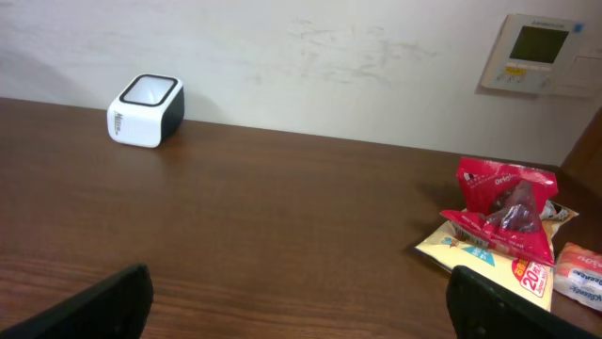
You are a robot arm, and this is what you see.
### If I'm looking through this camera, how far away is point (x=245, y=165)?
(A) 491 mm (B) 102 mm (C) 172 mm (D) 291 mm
A

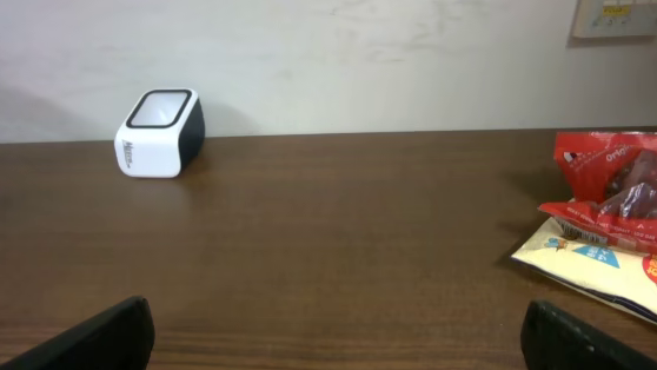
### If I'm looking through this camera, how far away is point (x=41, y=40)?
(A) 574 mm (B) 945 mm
A

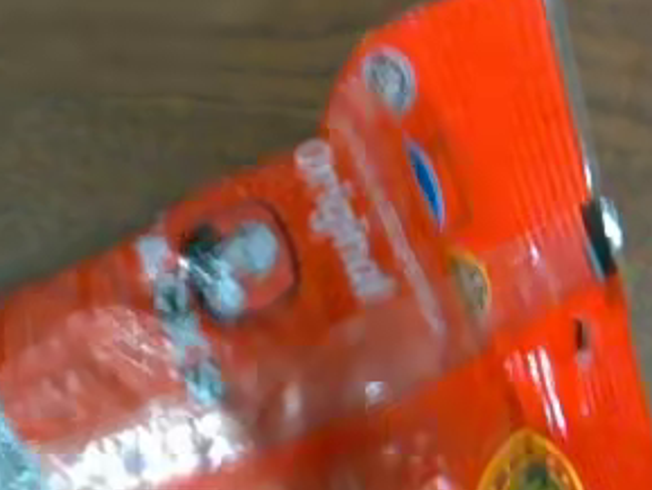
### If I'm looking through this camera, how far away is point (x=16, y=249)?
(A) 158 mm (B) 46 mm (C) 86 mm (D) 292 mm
A

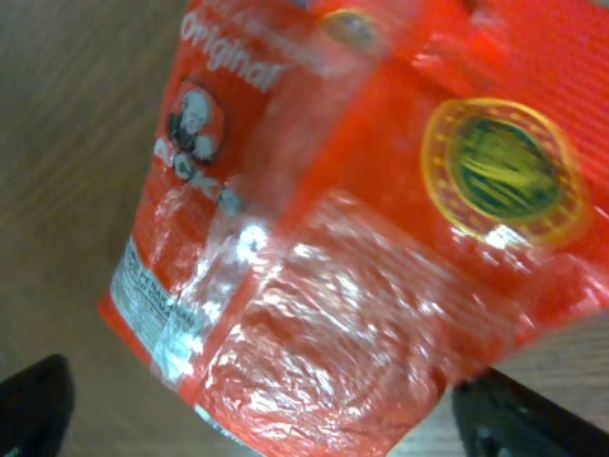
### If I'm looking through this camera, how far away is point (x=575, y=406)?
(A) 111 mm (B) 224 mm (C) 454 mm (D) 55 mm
A

